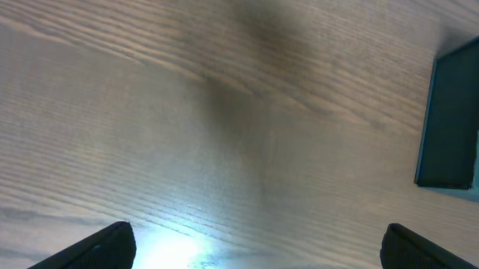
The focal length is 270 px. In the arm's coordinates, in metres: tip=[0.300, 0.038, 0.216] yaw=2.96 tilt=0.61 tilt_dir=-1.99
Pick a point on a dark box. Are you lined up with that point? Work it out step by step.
Dark box: pixel (468, 158)
Spot straight below the gripper: (223, 195)
Error right in the image ≈ 0.260 m
Error up in the image ≈ 0.044 m
Image right, in the arm's axes = (cos(yaw), sin(yaw)) = (cos(2.96), sin(2.96)) = (-0.984, 0.181)
Image up, in the arm's axes = (-sin(yaw), cos(yaw)) = (-0.181, -0.984)
Move = error right × image right + error up × image up = 0.260 × (-0.984, 0.181) + 0.044 × (-0.181, -0.984) = (-0.264, 0.004) m
Goal = tip + move = (0.300, 0.038) + (-0.264, 0.004) = (0.036, 0.042) m
Distance to move = √((-0.264)² + 0.004²) = 0.264 m
Lined up (within 0.02 m)? 0.264 ≥ 0.02, so no
